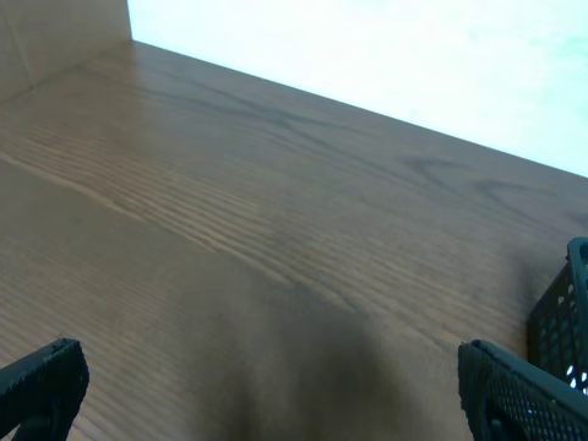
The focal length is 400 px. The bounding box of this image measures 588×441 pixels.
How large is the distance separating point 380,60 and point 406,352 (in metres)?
0.40

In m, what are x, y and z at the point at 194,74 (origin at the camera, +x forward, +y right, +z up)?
(0.625, -0.160, 0.234)

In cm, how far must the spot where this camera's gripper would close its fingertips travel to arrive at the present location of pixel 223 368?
22.0

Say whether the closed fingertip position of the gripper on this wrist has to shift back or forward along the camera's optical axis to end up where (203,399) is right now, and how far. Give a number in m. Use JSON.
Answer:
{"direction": "forward", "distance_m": 0.182}

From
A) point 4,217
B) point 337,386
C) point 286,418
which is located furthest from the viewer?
point 4,217

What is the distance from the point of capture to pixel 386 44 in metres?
0.54

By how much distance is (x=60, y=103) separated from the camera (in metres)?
0.52

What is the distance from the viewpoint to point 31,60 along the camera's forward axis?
0.53 m

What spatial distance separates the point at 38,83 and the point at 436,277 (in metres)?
0.59

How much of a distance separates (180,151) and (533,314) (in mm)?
403

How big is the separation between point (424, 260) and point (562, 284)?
0.379ft

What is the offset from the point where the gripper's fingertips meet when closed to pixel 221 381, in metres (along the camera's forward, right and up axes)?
(0.194, -0.046, -0.085)

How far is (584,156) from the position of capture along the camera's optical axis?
533 millimetres

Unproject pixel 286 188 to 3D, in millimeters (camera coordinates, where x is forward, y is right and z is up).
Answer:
(455, -10, 37)

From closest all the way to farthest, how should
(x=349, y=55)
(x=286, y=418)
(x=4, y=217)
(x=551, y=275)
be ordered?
(x=286, y=418) → (x=4, y=217) → (x=551, y=275) → (x=349, y=55)

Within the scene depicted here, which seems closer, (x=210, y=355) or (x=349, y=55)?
(x=210, y=355)

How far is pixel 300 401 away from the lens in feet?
0.94

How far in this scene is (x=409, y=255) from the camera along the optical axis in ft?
1.33

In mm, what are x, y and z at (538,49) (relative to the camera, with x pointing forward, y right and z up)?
(477, 282, 198)

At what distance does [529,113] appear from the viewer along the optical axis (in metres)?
0.53

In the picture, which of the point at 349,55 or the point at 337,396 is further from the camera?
the point at 349,55

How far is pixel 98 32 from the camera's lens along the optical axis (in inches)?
24.33

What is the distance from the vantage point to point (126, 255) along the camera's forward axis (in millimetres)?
357

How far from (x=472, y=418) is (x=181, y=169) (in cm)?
41.3

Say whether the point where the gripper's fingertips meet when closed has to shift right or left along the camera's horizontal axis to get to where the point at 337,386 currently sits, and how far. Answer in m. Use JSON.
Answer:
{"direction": "right", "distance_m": 0.040}

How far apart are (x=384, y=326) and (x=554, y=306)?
132 mm

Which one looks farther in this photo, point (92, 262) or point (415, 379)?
point (92, 262)
